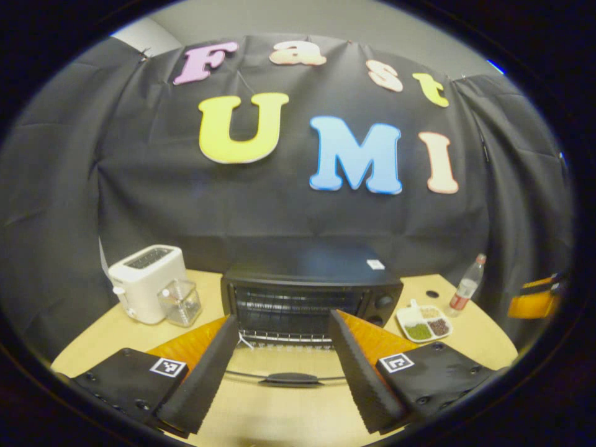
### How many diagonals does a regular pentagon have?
Five diagonals

### Camera-to-surface at (160,133) range? (in cm)
I'd estimate 55.9 centimetres.

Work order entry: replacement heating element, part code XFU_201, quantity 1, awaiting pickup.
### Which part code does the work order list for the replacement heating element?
The work order lists part code XFU_201.

### The surface at (284,317) — depth? (in cm)
Maybe 44.2 centimetres.

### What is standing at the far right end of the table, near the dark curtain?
A plastic bottle

### Which is at a greater distance from the camera, the white toaster at pixel (148,282) or the surface at (272,314)?
It's the surface at (272,314).

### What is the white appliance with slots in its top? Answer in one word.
Toaster

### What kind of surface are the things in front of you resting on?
A light wooden table

